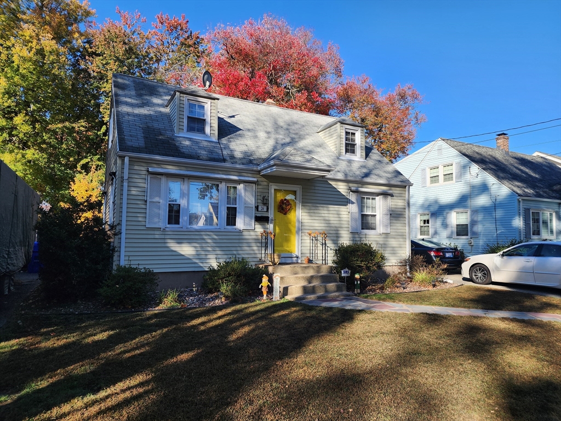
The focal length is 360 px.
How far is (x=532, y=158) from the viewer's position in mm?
23031

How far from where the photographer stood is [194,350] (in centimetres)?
490

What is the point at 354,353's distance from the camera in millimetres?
4887

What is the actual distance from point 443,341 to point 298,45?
72.4ft

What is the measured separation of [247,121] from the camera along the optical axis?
12328mm

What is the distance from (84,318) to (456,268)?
44.0ft

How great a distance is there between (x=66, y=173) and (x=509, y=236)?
22.3m

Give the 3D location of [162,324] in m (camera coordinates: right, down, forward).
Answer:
(-2.02, 1.96, 6.18)

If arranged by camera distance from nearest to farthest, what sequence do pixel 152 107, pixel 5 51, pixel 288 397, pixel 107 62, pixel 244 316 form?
pixel 288 397, pixel 244 316, pixel 152 107, pixel 5 51, pixel 107 62

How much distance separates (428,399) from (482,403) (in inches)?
21.1

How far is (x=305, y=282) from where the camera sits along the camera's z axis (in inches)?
372

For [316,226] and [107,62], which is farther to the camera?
[107,62]

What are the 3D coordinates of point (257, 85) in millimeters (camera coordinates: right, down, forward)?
(-1389, -7615, 21953)

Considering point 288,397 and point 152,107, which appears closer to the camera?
point 288,397

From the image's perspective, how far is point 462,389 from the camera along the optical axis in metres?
3.88

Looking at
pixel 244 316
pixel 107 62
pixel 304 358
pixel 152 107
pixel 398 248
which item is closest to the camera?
pixel 304 358

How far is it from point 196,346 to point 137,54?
2127 cm

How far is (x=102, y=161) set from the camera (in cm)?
1945

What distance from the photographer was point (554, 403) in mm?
3643

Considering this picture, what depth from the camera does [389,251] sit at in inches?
496

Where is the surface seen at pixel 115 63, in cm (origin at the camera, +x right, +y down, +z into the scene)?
(-938, -838, 2047)

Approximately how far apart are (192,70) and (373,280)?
18683 millimetres
